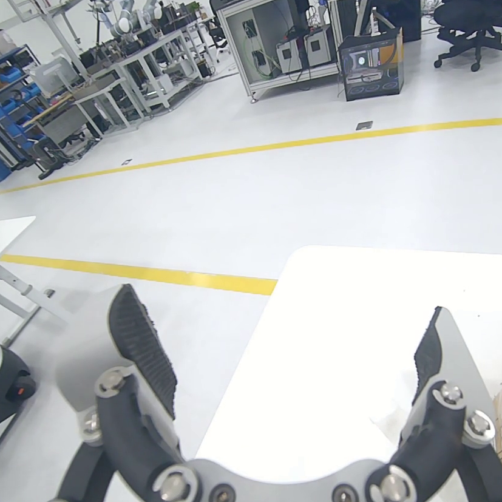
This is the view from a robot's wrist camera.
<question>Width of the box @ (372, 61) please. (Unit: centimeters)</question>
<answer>48.2 centimeters.</answer>
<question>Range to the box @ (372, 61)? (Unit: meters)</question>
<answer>2.259 meters.</answer>
